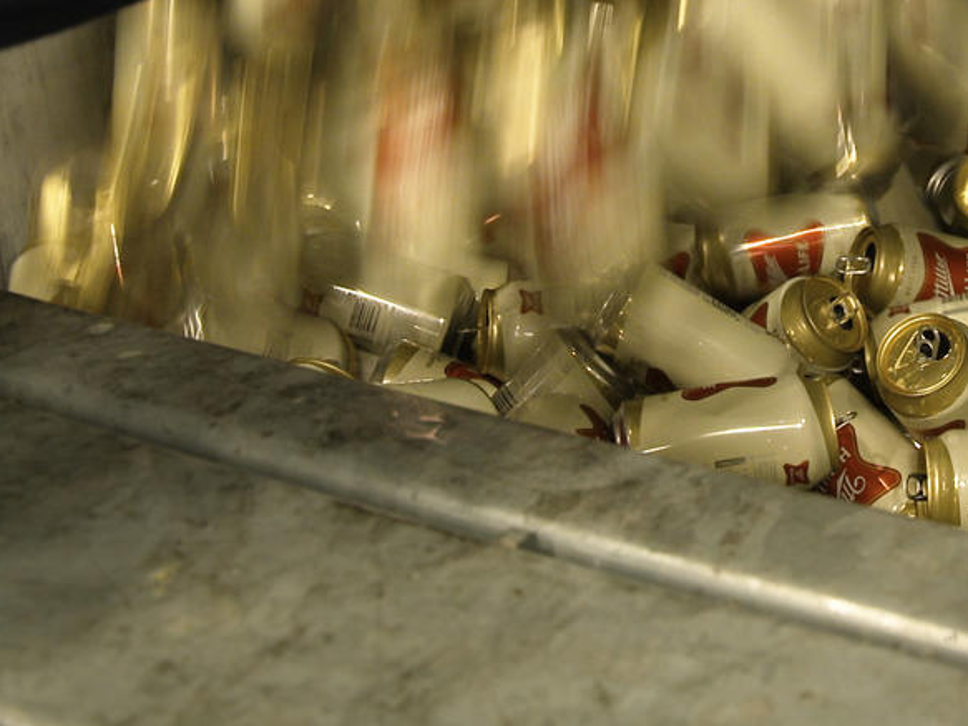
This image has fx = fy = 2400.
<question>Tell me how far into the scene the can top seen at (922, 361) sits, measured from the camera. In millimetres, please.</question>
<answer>roughly 1276 millimetres</answer>
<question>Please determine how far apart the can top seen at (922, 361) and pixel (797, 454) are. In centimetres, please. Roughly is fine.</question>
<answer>roughly 11 centimetres</answer>
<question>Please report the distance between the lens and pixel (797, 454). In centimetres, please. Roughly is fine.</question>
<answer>roughly 120 centimetres</answer>
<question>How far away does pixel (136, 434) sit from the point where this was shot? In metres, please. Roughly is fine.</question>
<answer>roughly 0.95 metres</answer>
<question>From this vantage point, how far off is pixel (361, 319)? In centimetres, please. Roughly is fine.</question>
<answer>roughly 133 centimetres</answer>
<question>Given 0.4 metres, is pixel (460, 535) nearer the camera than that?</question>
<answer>no</answer>
